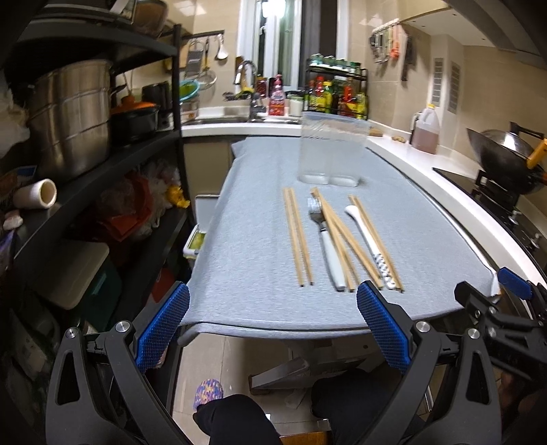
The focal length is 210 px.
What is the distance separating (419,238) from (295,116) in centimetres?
117.5

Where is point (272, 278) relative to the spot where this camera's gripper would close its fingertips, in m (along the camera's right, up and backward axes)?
(-0.001, -0.027, -0.099)

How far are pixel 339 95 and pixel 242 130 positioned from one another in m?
0.756

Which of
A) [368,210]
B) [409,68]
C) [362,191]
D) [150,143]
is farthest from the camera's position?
[409,68]

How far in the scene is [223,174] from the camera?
93.2cm

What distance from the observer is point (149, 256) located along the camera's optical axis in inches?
25.73

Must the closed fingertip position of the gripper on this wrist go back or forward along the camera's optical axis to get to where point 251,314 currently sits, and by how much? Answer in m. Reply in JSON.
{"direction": "forward", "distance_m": 0.055}

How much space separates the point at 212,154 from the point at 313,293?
0.828m

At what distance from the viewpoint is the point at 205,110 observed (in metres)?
1.241

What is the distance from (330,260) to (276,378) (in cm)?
55.1

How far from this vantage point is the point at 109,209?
53.2 cm

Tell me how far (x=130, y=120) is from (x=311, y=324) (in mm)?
762

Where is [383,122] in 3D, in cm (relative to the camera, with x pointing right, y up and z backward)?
(61.4, 56.3, -96.8)

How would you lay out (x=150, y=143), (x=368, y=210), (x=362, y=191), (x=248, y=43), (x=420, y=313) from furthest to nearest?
(x=248, y=43)
(x=150, y=143)
(x=362, y=191)
(x=368, y=210)
(x=420, y=313)

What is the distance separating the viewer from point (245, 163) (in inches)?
21.61

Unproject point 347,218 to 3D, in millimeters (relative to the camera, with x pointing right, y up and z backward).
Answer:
(124, 7, -341)

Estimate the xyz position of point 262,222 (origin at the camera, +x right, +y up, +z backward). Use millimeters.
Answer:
(-18, 1, -320)

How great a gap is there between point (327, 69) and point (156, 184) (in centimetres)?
115.9

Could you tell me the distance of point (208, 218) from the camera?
3.404 ft

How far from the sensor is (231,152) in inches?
34.41

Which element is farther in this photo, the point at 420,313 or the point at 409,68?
the point at 409,68

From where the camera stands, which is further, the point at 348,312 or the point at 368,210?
the point at 368,210

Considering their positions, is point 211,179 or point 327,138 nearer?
point 327,138

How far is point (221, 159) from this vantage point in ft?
2.922

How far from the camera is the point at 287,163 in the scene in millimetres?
561

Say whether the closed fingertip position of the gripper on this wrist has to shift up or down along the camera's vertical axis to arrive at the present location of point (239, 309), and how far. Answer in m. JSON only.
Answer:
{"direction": "down", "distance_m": 0.049}

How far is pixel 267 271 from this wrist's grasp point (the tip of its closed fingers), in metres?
0.109
